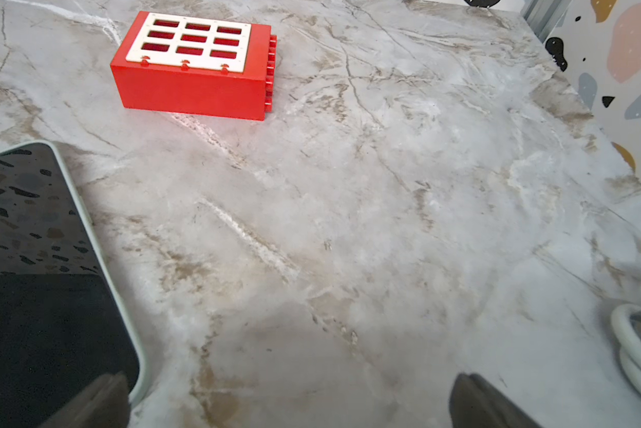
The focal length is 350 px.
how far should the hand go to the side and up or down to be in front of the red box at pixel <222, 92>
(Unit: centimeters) Left: 4.8cm, up: 4.2cm
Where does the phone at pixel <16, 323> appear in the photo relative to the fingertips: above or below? Above
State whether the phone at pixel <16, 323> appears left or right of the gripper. Left
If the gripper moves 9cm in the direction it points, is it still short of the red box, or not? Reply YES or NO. YES
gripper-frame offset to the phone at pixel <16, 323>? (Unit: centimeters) Left: 11.5cm, down: 2.0cm, forward: 4.1cm
